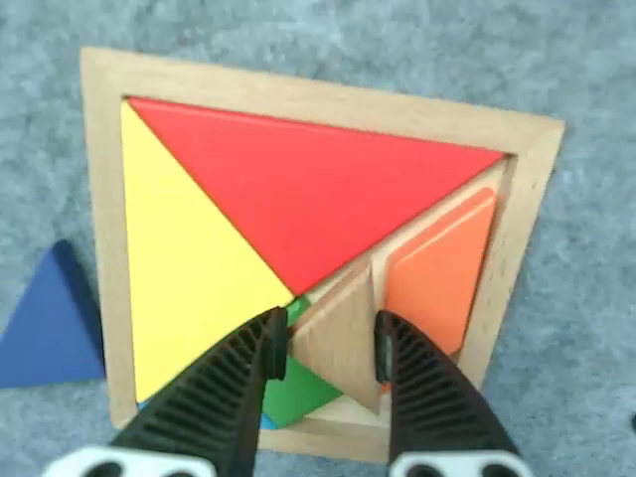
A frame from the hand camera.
depth margin the spot at pixel (557,409) over the spot at pixel (65,180) (cm): 2.4
viewer distance to the spot at pixel (495,406) (cm): 15.7
the spot at pixel (137,79) or the spot at pixel (315,436) farther away: spot at pixel (315,436)
more remote of the spot at pixel (525,339) and the spot at pixel (352,138): spot at pixel (525,339)
distance between the spot at pixel (525,339) and the spot at pixel (65,180) (cm): 15.0
straight-line distance the spot at pixel (557,409) to the spot at pixel (495,406) (cm): 2.1
